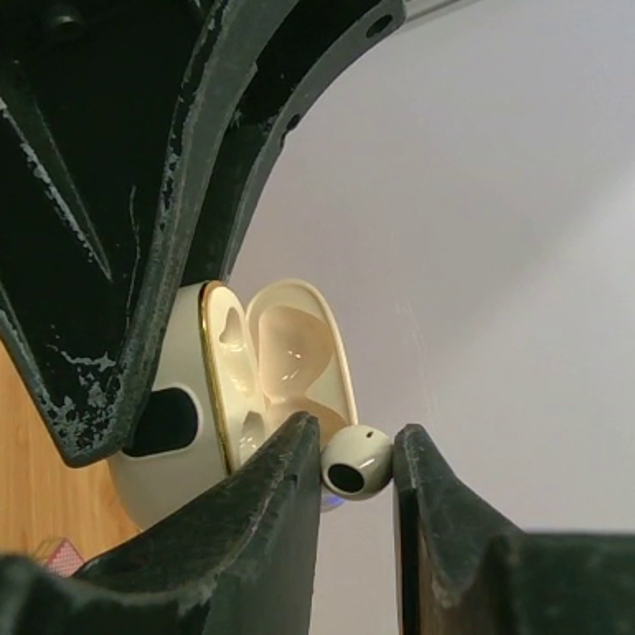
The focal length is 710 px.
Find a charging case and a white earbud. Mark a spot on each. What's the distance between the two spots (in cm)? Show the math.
Charging case: pixel (253, 365), depth ~ 15.1 cm
White earbud: pixel (358, 447), depth ~ 14.0 cm
Offset in the image plane ~ 2.8 cm
Depth offset = 15.1 - 14.0 = 1.1 cm
Straight-line distance = sqrt(offset in the image plane**2 + depth offset**2) = sqrt(2.8**2 + 1.1**2) = 3.0 cm
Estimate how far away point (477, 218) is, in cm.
72.3
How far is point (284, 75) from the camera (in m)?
0.158
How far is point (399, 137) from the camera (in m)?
0.775
